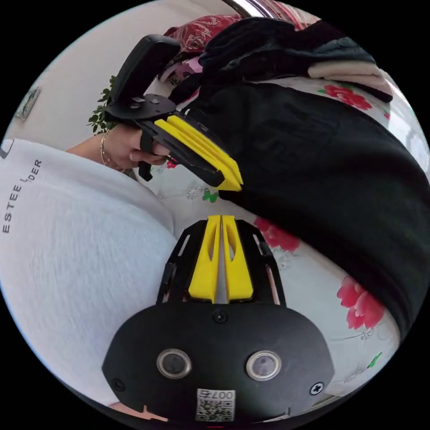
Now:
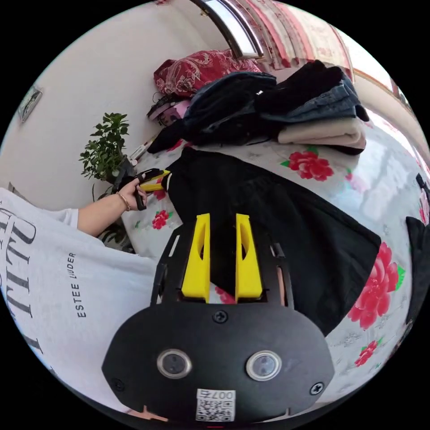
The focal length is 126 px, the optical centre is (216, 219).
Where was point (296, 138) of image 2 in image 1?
[327, 72]
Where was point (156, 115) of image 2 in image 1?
[167, 75]
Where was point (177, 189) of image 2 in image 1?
[200, 118]
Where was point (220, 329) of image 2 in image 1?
on the gripper
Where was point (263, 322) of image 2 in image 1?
on the gripper
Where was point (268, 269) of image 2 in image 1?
on the gripper
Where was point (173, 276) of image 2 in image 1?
on the gripper
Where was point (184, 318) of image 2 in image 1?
on the gripper
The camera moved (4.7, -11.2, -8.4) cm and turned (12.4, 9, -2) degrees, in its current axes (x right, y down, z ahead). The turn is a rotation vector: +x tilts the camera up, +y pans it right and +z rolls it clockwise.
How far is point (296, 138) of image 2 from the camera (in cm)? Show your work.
In image 1: (327, 72)
Lens distortion: too large to triangulate
Depth ~ 31.6 cm
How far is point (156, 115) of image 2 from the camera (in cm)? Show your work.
In image 1: (167, 75)
Lens distortion: too large to triangulate
Depth ~ 76.2 cm
